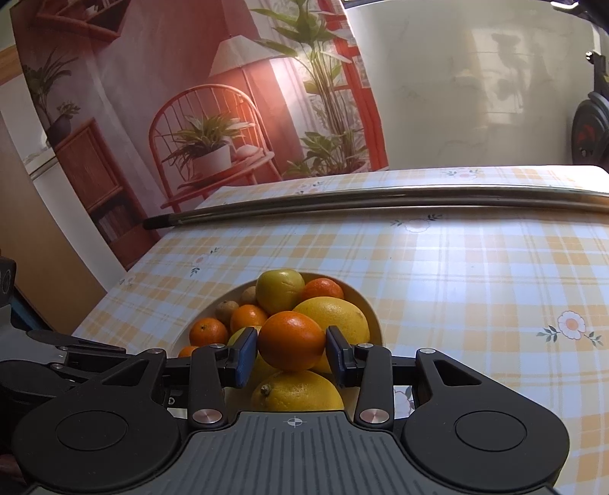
Question: Please tell me the depth of pixel (491, 150) as seen from the camera. Give it in centimetres. Roughly is fine.
Answer: Approximately 108 cm.

Question: Could you estimate how far pixel (112, 275) is from the camera? Give it in centimetres. Roughly is fine.
Answer: 107 cm or so.

Question: Would pixel (420, 247) be farther from the viewpoint than pixel (446, 337)?
Answer: yes

Question: Pixel (404, 373) is how far from the camera? Give it in centimetres. Roughly is fine.
Answer: 8 cm.

Question: What distance separates pixel (446, 332) from the camera? Give it in centimetres. Roughly is fine.
Answer: 21 cm or so.

Question: From the camera, how far is pixel (441, 162)? Give it in centimetres. Roughly is fine.
Answer: Its depth is about 125 cm.

